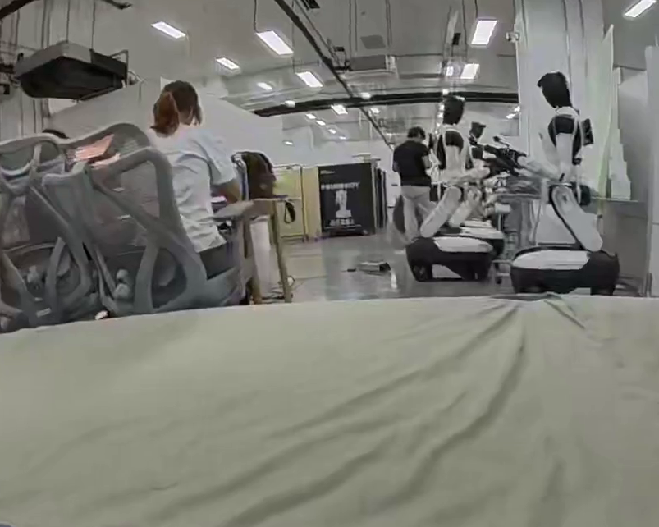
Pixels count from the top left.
**Tell me how far into the scene the spot at <222, 48> sits, measured from the camera.
A: 5.02 m
B: 7.77 m
C: 12.00 m
D: 3.25 m**
B

**When you look at this picture and think about how far things are from the camera, which would you say is nearer, the spot at <209, 393> or the spot at <107, 199>?
A: the spot at <209, 393>
B: the spot at <107, 199>**
A

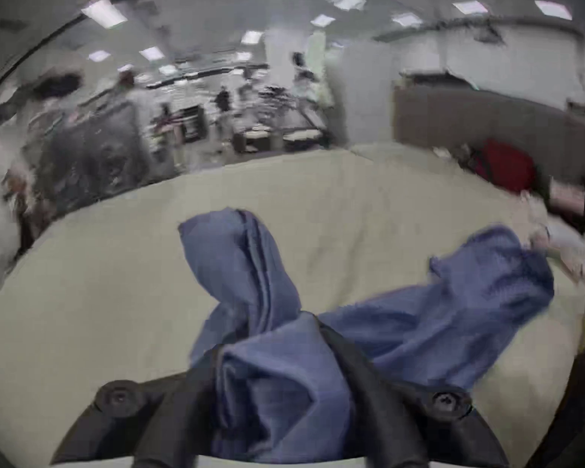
**Tell me how far into the scene the spot at <345, 141> sits, measured from the camera.
A: 3.04 m
B: 6.35 m**
A

**When you look at this picture and think about how far things are from the camera, which would you say is nearer, the spot at <338, 172> or the spot at <251, 127>?
A: the spot at <251, 127>
B: the spot at <338, 172>**
B

